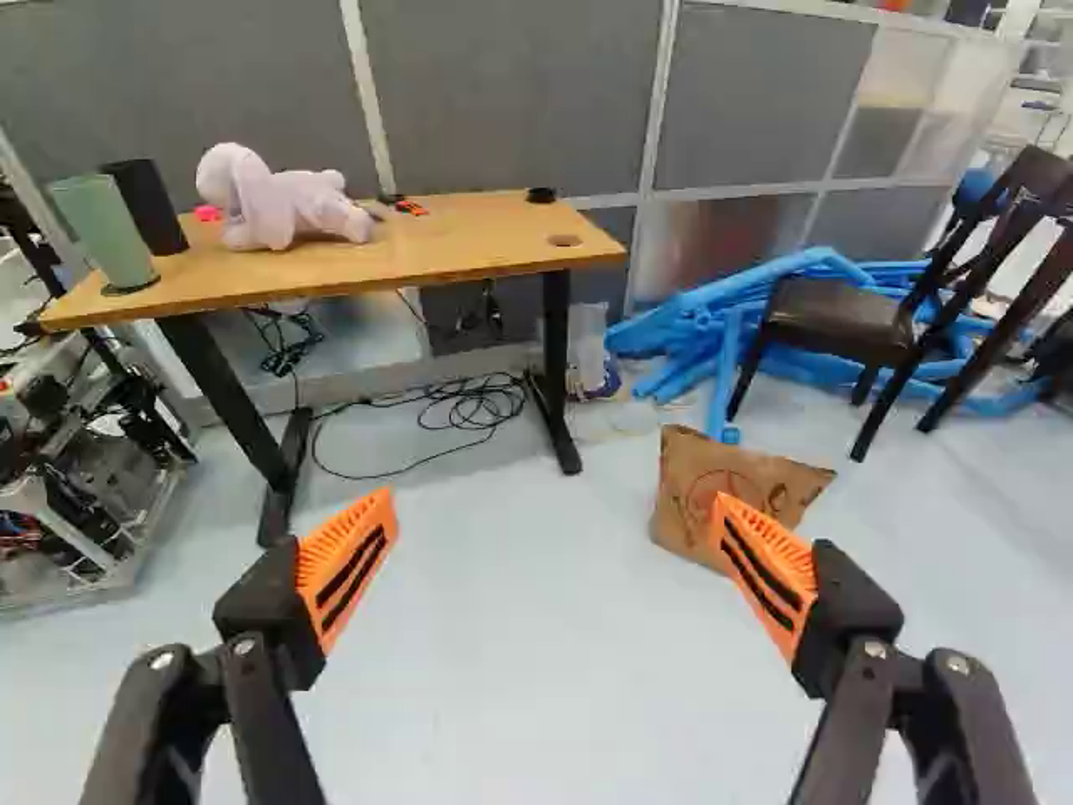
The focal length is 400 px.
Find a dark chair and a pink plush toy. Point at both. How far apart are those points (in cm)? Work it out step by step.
Dark chair: at (839, 319), depth ≈ 121.9 cm
Pink plush toy: at (277, 207), depth ≈ 76.0 cm
Offset in the image plane ≈ 141.1 cm
Depth offset = 121.9 − 76.0 = 45.9 cm
Distance = √(offset in the image plane² + depth offset²) = √(141.1² + 45.9²) = 148.4 cm
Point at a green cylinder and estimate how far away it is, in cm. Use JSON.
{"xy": [104, 230], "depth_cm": 65.8}
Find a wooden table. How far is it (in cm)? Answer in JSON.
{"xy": [453, 252], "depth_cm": 83.1}
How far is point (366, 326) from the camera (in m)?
1.429
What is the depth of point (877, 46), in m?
1.346
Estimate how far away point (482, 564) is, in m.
1.072
